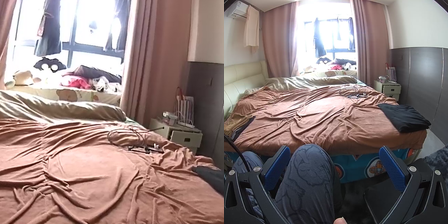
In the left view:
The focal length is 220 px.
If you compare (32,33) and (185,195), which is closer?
(185,195)

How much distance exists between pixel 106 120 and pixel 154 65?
920mm

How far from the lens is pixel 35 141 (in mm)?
995

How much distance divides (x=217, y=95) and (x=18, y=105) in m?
1.766

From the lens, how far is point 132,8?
205.0 centimetres

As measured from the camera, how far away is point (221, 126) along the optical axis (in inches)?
75.99

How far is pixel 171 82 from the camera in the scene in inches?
90.06

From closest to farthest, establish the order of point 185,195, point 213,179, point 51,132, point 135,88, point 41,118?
point 185,195 → point 213,179 → point 51,132 → point 41,118 → point 135,88

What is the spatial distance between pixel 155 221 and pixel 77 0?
2611mm

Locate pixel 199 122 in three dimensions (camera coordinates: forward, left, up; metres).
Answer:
(2.194, -0.915, -0.074)

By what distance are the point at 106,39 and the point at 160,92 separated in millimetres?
959

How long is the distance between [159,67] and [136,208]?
1.856m

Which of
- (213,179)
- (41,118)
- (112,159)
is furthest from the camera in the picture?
(41,118)

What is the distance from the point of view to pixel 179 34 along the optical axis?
225.9cm

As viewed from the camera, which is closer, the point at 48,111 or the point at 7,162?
the point at 7,162

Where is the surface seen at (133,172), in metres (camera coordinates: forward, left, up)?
(0.783, -0.082, -0.218)

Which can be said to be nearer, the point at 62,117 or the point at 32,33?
the point at 62,117

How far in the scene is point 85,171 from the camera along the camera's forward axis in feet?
2.428

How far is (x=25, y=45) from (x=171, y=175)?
204.3 cm

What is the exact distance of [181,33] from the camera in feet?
7.456

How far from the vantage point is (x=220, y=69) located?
1.995 metres

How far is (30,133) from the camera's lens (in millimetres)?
1059

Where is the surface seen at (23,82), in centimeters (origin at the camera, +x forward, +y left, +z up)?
(186.9, 77.2, 29.4)
